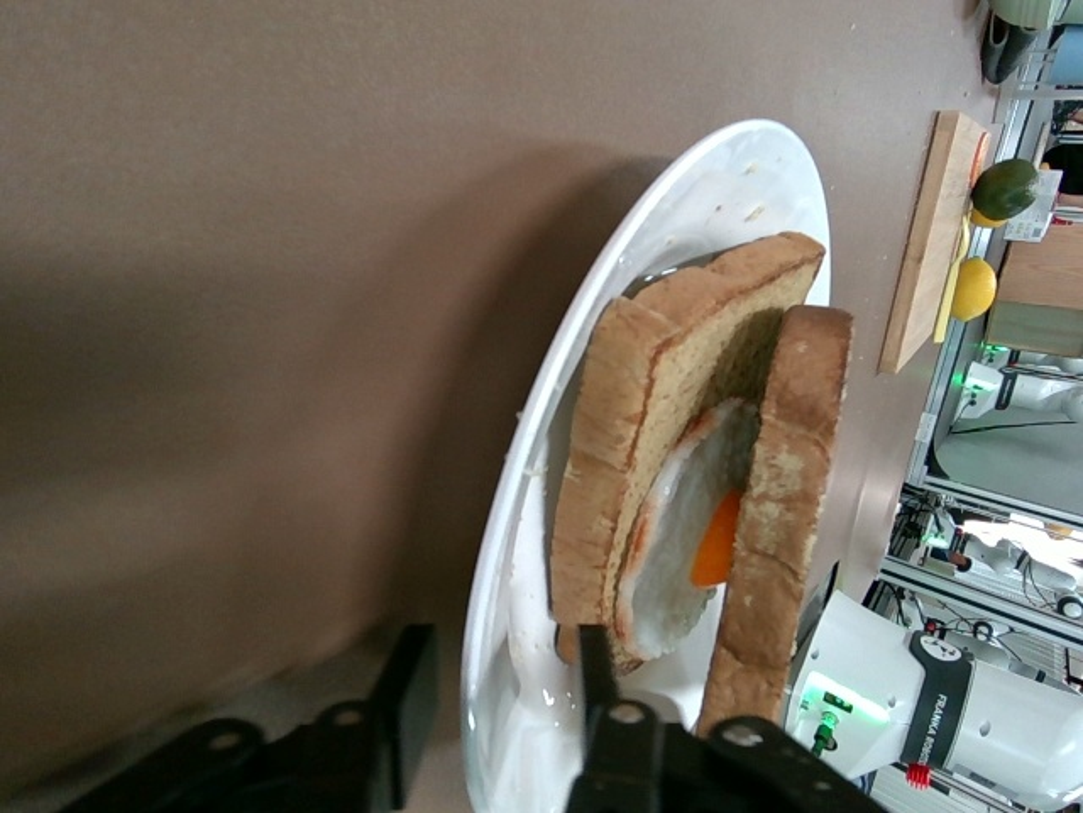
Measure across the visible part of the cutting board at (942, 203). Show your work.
True size ≈ 23.4 cm
Edges: (904, 364), (963, 115)
Size in pixels = sqrt((963 - 904)^2 + (364 - 115)^2) = 256 px
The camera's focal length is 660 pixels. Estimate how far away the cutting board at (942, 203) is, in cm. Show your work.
Distance = focal length * true size / size in pixels = 660 * 23.4 / 256 = 60.3 cm
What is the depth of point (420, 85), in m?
0.119
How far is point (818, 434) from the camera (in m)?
0.159
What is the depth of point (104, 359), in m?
0.088
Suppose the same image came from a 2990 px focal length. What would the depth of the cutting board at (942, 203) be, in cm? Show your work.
Distance = focal length * true size / size in pixels = 2990 * 23.4 / 256 = 273.3 cm
